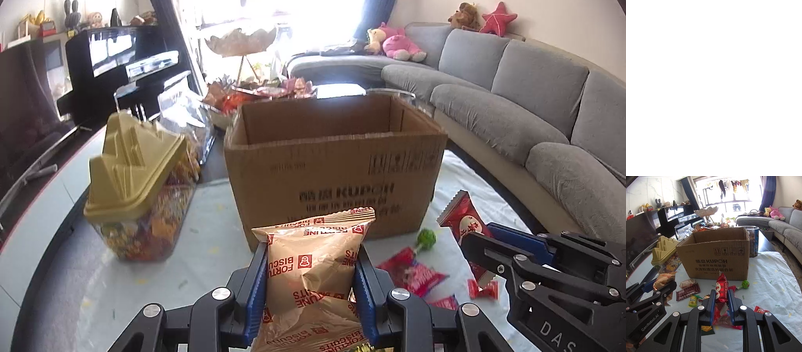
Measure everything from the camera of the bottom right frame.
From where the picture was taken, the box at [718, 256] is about 23.3 centimetres away.
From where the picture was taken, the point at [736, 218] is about 173.9 centimetres away.
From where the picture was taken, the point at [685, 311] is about 22.0 centimetres away.
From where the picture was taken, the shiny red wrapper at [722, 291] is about 11.3 centimetres away.
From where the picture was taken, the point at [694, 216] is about 205.9 centimetres away.
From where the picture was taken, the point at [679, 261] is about 45.0 centimetres away.
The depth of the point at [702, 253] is 24.3 centimetres.
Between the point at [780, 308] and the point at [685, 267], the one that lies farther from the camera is the point at [685, 267].
